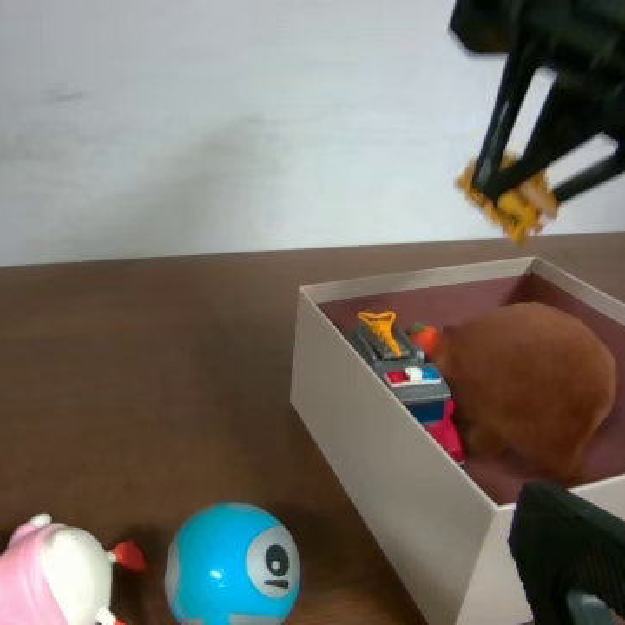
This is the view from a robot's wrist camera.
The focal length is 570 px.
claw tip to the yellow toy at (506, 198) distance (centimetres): 26.0
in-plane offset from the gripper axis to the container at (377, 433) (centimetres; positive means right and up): [6.5, -10.8]
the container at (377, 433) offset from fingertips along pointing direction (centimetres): 16.0
